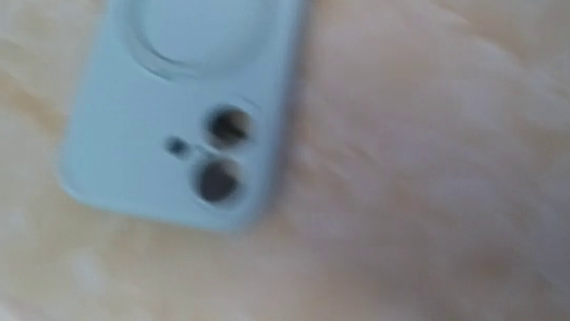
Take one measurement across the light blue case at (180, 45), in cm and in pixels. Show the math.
Actual size ≈ 7.5 cm
Edges: (100, 31), (294, 67)
Size in the image = √((294 − 100)² + (67 − 31)²) = 197 px
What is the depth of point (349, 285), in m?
0.177
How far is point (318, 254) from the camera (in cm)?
18.0
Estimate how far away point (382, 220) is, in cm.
18.2
